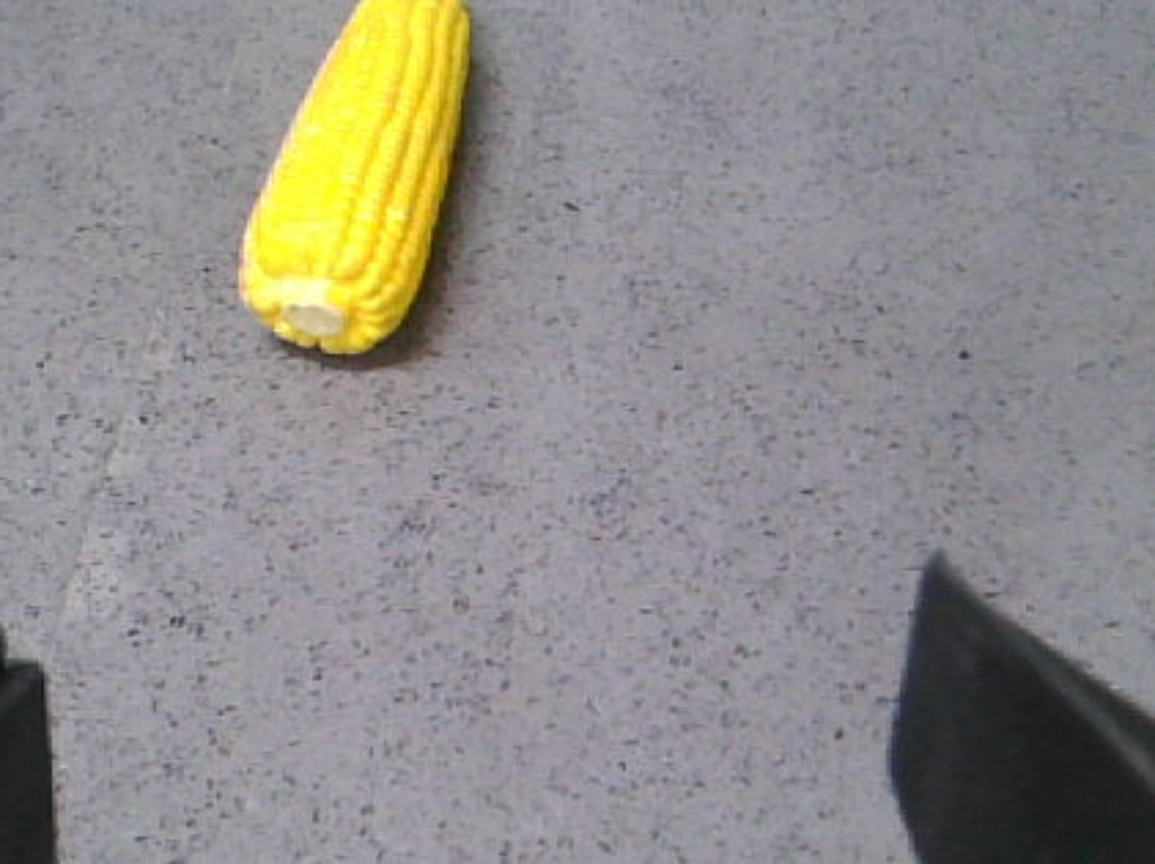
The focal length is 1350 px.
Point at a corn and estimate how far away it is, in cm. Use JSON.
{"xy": [333, 256], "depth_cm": 36.0}
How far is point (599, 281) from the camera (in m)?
0.413
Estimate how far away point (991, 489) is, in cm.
35.8
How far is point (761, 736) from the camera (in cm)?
31.0
